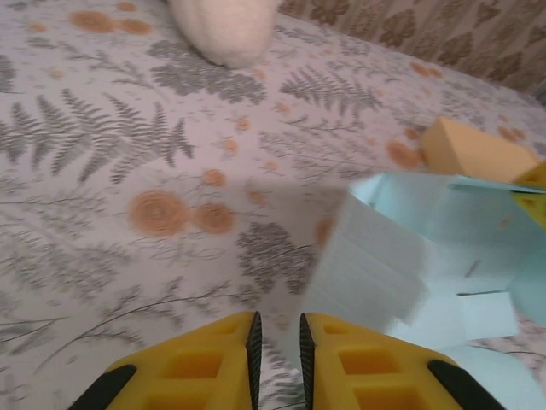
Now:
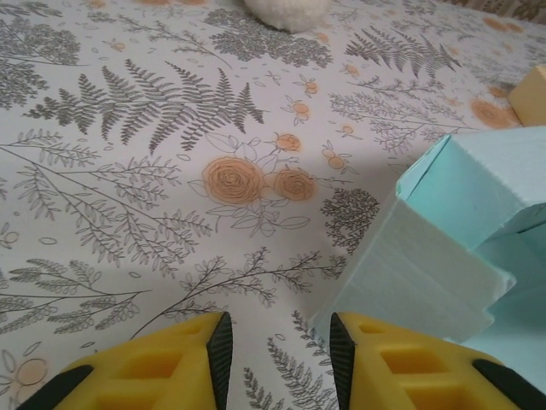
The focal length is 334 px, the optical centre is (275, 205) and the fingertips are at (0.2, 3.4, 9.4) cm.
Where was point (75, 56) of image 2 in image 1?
[11, 83]
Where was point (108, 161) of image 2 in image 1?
[37, 192]
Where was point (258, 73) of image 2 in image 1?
[193, 108]
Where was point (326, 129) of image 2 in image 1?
[251, 165]
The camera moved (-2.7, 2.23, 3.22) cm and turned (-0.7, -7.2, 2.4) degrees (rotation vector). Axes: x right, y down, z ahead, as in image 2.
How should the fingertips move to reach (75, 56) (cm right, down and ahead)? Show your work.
Match in image 1: (11, 83)
Lens distortion: small
With the camera's turn undone = (11, 83) rotated by (0.7, 7.2, -2.4) degrees = (68, 98)
Shift in y = 98 − 56 = 42 px
Pixels from centre = 98 − 205 = -107 px
Depth = (focal length × move down − pixels from centre × move ahead) / shift = (334 × 2.23 − (-107) × 3.22) / 42 = (744.82 − (-344.54)) / 42 = 1089.36 / 42 = 25.9 cm
Right of the camera ≈ -15.7 cm
Down from the camera ≈ -11.7 cm
Offset = (right, down, depth) − fingertips = (-15.7, -11.7, 25.9) − (0.2, 3.4, 9.4) = (-15.9, -15.1, 16.5) cm
Is that point where the fingertips would close? no
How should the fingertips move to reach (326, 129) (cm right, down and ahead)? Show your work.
Match in image 1: (251, 165)
Lens distortion: small
With the camera's turn undone = (251, 165) rotated by (0.7, 7.2, -2.4) degrees = (291, 161)
Shift in x = 291 − 326 = -35 px
Pixels from centre = 291 − 275 = 16 px
Depth = (focal length × move right − pixels from centre × move ahead) / shift = (334 × (-2.7) − 16 × 3.22) / (-35) = (-901.8 − 51.52) / (-35) = -953.32 / (-35) = 27.2 cm
Right of the camera = (x − centre x) × depth / focal length = (326 − 275) × 27.2 / 334 = 4.2 cm
Down from the camera = (y − centre y) × depth / focal length = (129 − 205) × 27.2 / 334 = -6.2 cm
Offset = (right, down, depth) − fingertips = (4.2, -6.2, 27.2) − (0.2, 3.4, 9.4) = (4.0, -9.6, 17.8) cm
Is that point where the fingertips would close? no
